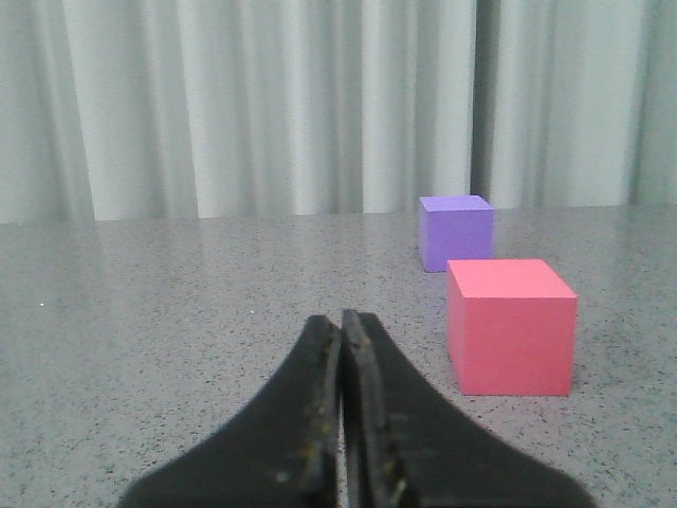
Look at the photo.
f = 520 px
Out of point 426,210 and point 263,376, the one further from the camera is point 426,210.
Of point 201,415 and point 273,347, the more distant from the viewpoint is point 273,347.
From point 426,210 to point 263,376 it is 22.9 cm.
The distance from the camera to point 98,441 is 27.1 cm.
The z-distance from the camera to point 533,268 is 31.9 cm.
Seen from the camera, point 650,248 lies at a depth of 53.5 cm.
The distance of point 273,347 from point 98,441 is about 12.2 cm.
